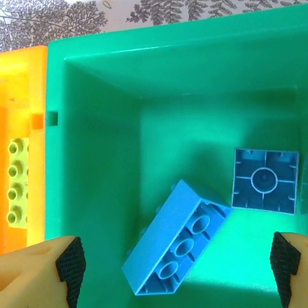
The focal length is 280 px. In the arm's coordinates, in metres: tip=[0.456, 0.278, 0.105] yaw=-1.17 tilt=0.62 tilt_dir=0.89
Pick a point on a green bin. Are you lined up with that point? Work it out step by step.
Green bin: pixel (57, 147)
Going straight down, the gripper lands at: (214, 216)
Gap right in the image ≈ -0.055 m
Gap up in the image ≈ 0.036 m
Image right, in the arm's axes = (cos(yaw), sin(yaw)) = (cos(-1.17), sin(-1.17)) = (0.390, -0.921)
Image up, in the arm's axes = (-sin(yaw), cos(yaw)) = (0.921, 0.390)
Move = gap right × image right + gap up × image up = -0.055 × (0.390, -0.921) + 0.036 × (0.921, 0.390) = (0.012, 0.065) m
Goal = tip + move = (0.456, 0.278) + (0.012, 0.065) = (0.468, 0.343) m
Length of the move = √(0.012² + 0.065²) = 0.066 m
Lined up (within 0.02 m)? 0.066 ≥ 0.02, so no
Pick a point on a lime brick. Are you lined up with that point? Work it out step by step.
Lime brick: pixel (17, 181)
Going straight down, the gripper lands at: (214, 216)
Gap right in the image ≈ -0.139 m
Gap up in the image ≈ 0.020 m
Image right, in the arm's axes = (cos(yaw), sin(yaw)) = (cos(-1.17), sin(-1.17)) = (0.390, -0.921)
Image up, in the arm's axes = (-sin(yaw), cos(yaw)) = (0.921, 0.390)
Move = gap right × image right + gap up × image up = -0.139 × (0.390, -0.921) + 0.020 × (0.921, 0.390) = (-0.036, 0.136) m
Goal = tip + move = (0.456, 0.278) + (-0.036, 0.136) = (0.420, 0.414) m
Length of the move = √((-0.036)² + 0.136²) = 0.141 m
Lined up (within 0.02 m)? 0.141 ≥ 0.02, so no
